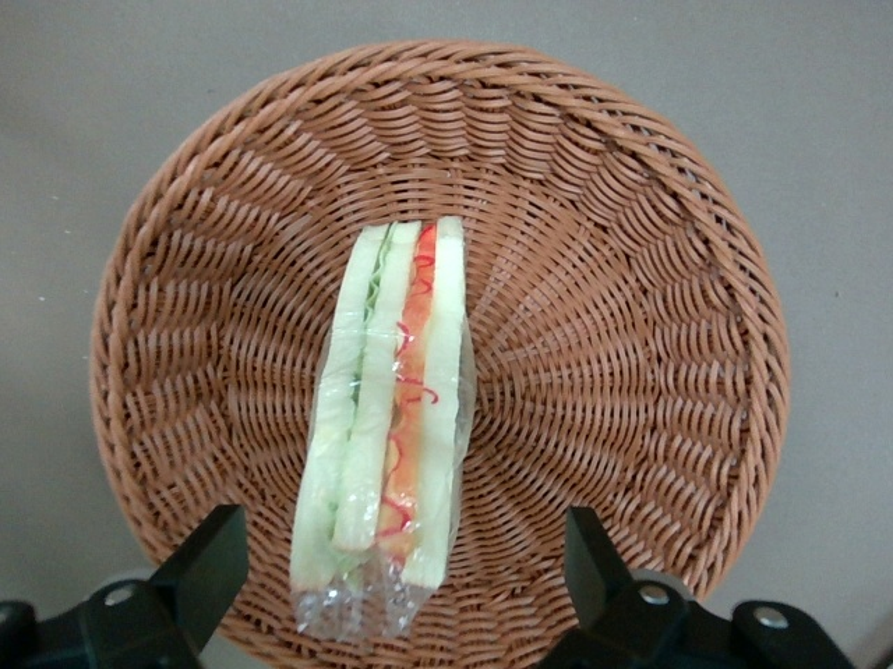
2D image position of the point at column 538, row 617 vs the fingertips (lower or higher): lower
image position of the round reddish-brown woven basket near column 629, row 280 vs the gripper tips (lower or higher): higher
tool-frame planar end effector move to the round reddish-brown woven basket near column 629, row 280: 3.8 in right; 2.6 in up
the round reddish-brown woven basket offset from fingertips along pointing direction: 4.0 in
